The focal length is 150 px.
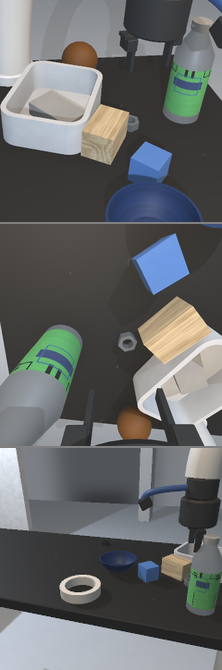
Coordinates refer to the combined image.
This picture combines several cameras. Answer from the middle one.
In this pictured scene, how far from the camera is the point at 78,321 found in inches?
8.79

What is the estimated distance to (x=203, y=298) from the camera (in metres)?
0.208

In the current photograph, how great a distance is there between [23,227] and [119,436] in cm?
196.8

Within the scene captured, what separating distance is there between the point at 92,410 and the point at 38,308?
0.536 ft

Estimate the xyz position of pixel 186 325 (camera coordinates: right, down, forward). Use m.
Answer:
(0.090, -0.011, 0.176)

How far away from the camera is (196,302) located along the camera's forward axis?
0.690 feet

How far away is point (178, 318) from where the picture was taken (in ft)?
0.565

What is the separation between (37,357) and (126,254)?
0.156 meters

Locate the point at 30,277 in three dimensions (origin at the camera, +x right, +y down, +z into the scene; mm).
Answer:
(-104, -75, 194)

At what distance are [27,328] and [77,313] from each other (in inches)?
3.25

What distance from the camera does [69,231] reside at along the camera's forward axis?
171mm

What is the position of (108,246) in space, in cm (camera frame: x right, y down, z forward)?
(-0.3, -10.5, 17.8)

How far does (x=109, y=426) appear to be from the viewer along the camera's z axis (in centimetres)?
156.9

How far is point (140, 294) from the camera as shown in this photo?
0.672 ft

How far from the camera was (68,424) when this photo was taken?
1.542 m

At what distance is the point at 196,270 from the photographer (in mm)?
191
